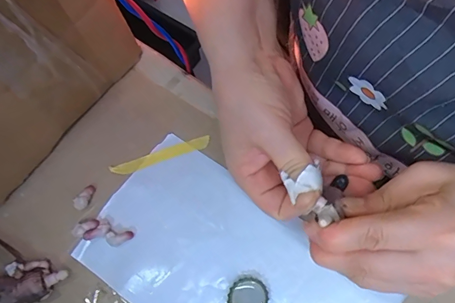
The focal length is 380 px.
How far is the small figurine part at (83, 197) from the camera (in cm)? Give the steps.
Edges: (75, 208), (95, 187)
Physical span ~ 2.3 cm
Span in pixels = sqrt((95 - 75)**2 + (208 - 187)**2) = 29 px
Depth = focal length * physical span / span in pixels = 380 * 2.3 / 29 = 30.1 cm
